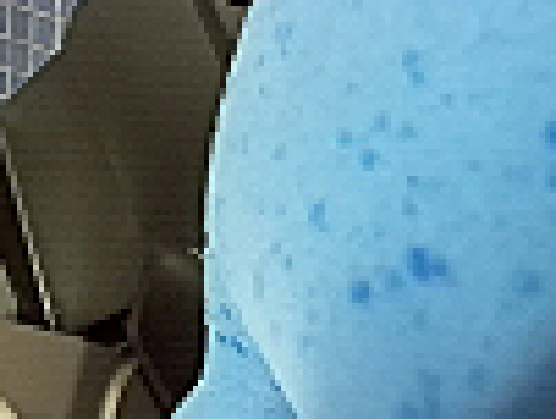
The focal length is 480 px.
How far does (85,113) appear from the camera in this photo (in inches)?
16.13

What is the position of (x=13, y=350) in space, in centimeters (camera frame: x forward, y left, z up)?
(29.1, 16.0, -8.5)

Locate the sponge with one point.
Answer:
[487,184]

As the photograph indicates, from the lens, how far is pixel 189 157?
12.30 inches

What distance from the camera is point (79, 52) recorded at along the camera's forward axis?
0.337m

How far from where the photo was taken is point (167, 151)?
0.320 meters

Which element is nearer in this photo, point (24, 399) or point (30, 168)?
point (24, 399)

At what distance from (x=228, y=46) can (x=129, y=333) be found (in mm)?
200

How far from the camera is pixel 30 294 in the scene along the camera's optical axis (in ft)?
1.540

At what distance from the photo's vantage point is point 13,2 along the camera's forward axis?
727mm

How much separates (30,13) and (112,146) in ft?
1.707

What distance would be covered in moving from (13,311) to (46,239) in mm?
74

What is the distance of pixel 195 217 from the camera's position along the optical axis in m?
0.324

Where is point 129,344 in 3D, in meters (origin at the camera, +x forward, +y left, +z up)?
(0.329, 0.101, -0.092)

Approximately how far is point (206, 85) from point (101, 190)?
0.172 m

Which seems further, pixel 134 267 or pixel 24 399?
pixel 134 267

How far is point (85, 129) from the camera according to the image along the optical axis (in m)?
0.413
